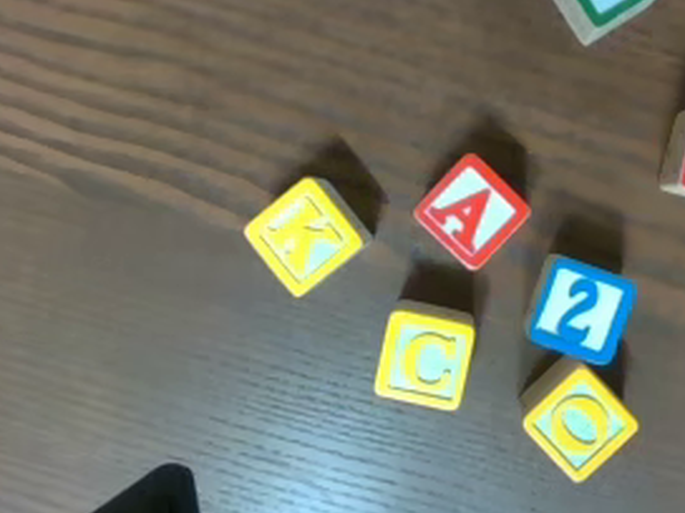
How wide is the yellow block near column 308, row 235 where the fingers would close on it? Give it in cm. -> 3.4 centimeters.
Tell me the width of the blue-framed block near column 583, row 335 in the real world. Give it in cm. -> 3.1 centimeters.
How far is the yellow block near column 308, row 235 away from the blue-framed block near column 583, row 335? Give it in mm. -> 98 millimeters.
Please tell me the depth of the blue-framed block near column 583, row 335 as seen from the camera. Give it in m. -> 0.276 meters.
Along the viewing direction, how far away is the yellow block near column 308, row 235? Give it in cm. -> 27.6 centimeters.
